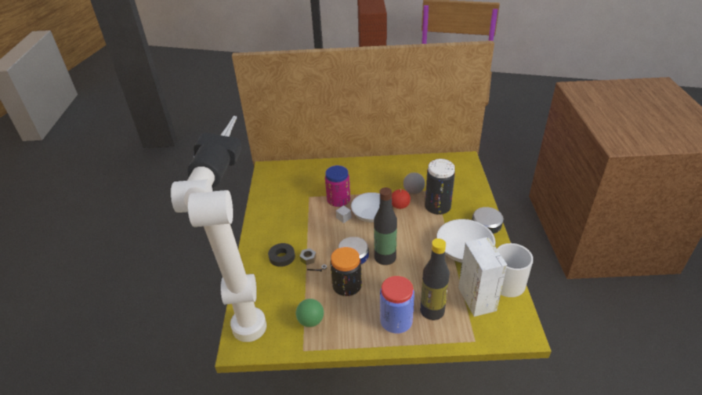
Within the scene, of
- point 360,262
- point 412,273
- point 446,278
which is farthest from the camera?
point 412,273

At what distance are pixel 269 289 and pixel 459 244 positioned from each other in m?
0.527

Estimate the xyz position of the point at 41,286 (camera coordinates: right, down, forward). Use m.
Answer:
(-1.497, 0.431, 2.487)

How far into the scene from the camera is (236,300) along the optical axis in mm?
1116

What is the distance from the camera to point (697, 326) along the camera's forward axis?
2174 millimetres

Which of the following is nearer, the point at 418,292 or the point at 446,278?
the point at 446,278

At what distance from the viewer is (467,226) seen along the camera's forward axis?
1.426 metres

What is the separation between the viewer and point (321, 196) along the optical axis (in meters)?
1.602

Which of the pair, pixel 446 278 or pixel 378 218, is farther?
pixel 378 218

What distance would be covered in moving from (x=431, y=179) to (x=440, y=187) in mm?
34

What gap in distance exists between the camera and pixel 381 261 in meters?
1.364

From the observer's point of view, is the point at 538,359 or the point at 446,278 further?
the point at 538,359

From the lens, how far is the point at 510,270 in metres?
1.217

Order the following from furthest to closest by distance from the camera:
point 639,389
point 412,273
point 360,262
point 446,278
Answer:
point 639,389, point 412,273, point 360,262, point 446,278

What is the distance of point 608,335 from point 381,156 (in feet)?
4.201

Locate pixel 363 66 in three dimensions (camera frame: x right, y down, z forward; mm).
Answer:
(37, -397, 1554)

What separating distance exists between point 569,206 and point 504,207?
1.650 ft

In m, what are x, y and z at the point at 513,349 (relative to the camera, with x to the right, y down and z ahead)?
(0.367, 0.344, 1.160)

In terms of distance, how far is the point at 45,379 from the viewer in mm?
2098

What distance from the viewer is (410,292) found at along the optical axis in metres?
1.137

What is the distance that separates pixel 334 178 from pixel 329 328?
1.491 ft

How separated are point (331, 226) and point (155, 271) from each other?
1.407 m

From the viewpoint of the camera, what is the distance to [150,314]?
233.2cm
